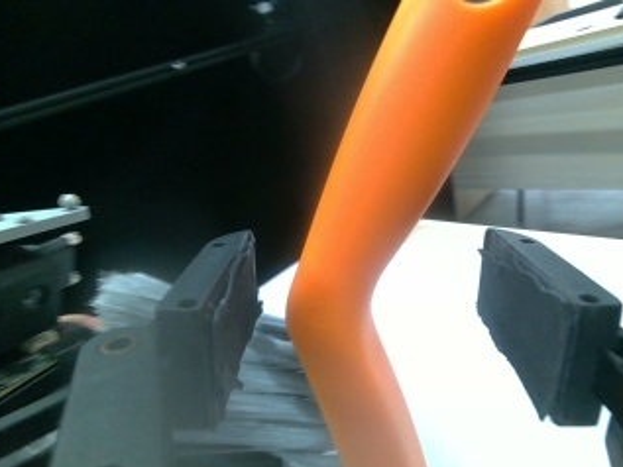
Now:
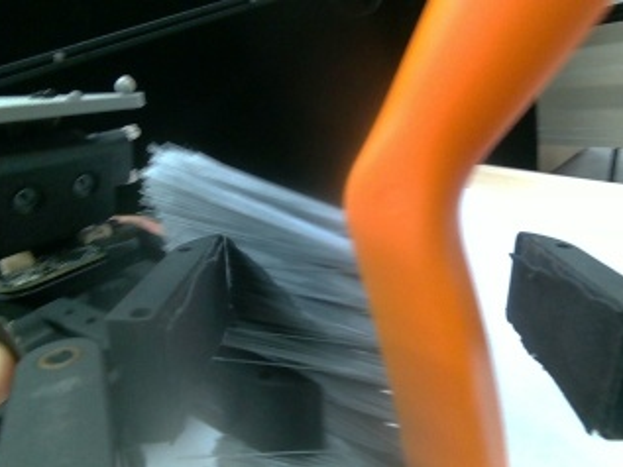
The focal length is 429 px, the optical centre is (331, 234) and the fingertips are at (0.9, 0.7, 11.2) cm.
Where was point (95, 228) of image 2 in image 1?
[41, 336]
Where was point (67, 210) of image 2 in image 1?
[17, 325]
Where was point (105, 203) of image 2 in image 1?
[52, 311]
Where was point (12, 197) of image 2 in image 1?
out of view
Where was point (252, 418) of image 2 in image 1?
out of view
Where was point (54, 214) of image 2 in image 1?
[4, 332]
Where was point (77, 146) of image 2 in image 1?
[25, 262]
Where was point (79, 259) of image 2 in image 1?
[30, 371]
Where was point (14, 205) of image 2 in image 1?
out of view
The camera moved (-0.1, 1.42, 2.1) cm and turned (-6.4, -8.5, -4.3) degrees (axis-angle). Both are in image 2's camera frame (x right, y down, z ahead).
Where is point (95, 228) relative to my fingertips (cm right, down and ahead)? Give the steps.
Same point in image 1: (41, 336)
Lens distortion: small
Without the rotation = (41, 336) rotated by (6.4, 8.5, 4.3) degrees = (125, 263)
Shift in y = 263 − 228 = 35 px
Pixels from centre = 263 − 234 = 29 px
Depth = (focal length × move down − pixels from centre × move ahead) / shift = (429 × 1.42 − 29 × 2.1) / 35 = (609.18 − 60.9) / 35 = 548.28 / 35 = 15.7 cm
Right of the camera = (x − centre x) × depth / focal length = (95 − 331) × 15.7 / 429 = -8.6 cm
Down from the camera = (y − centre y) × depth / focal length = (228 − 234) × 15.7 / 429 = -0.2 cm
Offset = (right, down, depth) − fingertips = (-8.6, -0.2, 15.7) − (0.9, 0.7, 11.2) = (-9.5, -0.9, 4.5) cm
Would the fingertips close on that exact spot? no
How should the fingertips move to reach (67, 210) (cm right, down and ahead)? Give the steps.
Same point in image 1: (17, 325)
Lens distortion: small
Without the rotation = (17, 325) rotated by (6.4, 8.5, 4.3) degrees = (106, 251)
Shift in y = 251 − 210 = 41 px
Pixels from centre = 251 − 234 = 17 px
Depth = (focal length × move down − pixels from centre × move ahead) / shift = (429 × 1.42 − 17 × 2.1) / 41 = (609.18 − 35.7) / 41 = 573.48 / 41 = 14.0 cm
Right of the camera = (x − centre x) × depth / focal length = (67 − 331) × 14.0 / 429 = -8.6 cm
Down from the camera = (y − centre y) × depth / focal length = (210 − 234) × 14.0 / 429 = -0.8 cm
Offset = (right, down, depth) − fingertips = (-8.6, -0.8, 14.0) − (0.9, 0.7, 11.2) = (-9.5, -1.5, 2.8) cm
Would the fingertips close on that exact spot? no
